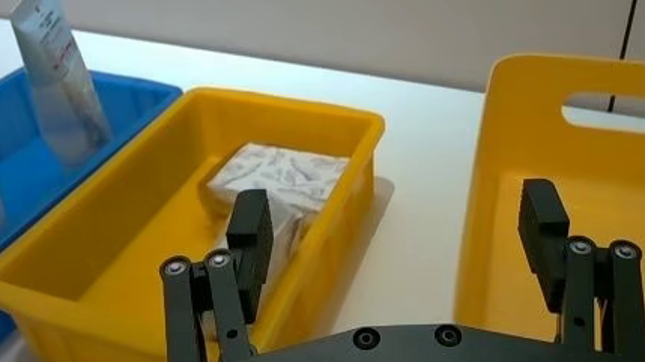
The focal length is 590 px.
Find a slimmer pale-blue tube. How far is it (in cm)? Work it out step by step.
Location: (59, 71)
Edge pixels: (31, 84), (84, 63)
Size in pixels = sqrt((84 - 31)**2 + (84 - 63)**2) = 57 px
Real size ~ 4.3 cm
Depth = focal length * real size / size in pixels = 590 * 4.3 / 57 = 44.5 cm
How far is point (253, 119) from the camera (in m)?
0.493
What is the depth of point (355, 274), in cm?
42.3
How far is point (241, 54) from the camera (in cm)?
70.7
